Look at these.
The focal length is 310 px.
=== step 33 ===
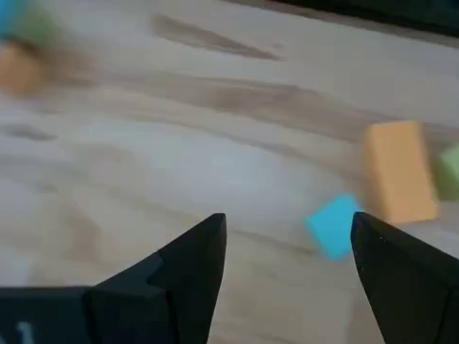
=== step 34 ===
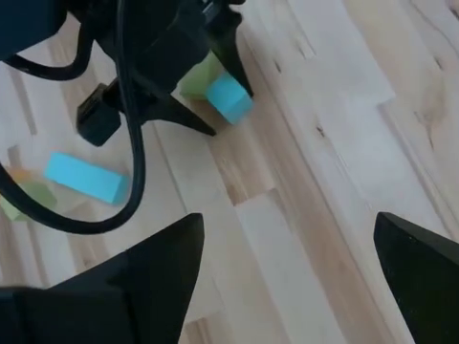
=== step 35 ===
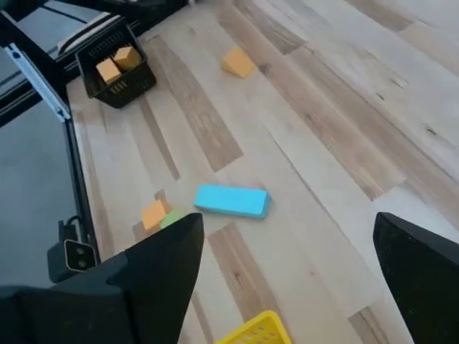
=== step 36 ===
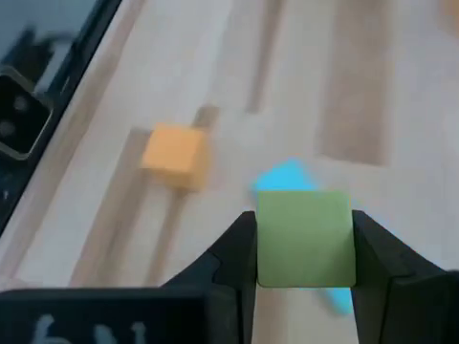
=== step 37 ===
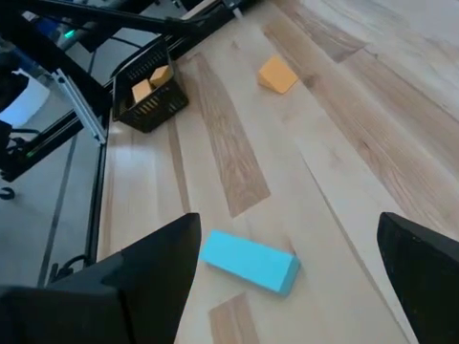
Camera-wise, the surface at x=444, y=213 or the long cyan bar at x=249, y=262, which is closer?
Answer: The surface at x=444, y=213.
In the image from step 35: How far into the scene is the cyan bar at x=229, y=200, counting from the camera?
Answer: 36.9 cm.
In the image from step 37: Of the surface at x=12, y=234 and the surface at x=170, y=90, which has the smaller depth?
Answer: The surface at x=170, y=90.
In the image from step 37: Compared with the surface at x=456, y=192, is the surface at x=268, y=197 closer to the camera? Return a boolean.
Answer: False
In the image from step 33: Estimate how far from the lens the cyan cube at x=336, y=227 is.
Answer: 17.4 cm.
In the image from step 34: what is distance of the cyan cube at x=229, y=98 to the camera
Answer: 27.7 cm.
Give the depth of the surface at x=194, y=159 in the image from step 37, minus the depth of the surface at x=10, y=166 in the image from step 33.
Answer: 14.8 cm.
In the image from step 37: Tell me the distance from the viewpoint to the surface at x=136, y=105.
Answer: 45.9 cm.
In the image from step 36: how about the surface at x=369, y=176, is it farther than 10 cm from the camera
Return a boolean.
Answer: True
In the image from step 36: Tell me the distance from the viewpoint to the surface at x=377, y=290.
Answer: 6.4 cm.
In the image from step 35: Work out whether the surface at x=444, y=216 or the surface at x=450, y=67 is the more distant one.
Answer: The surface at x=450, y=67.
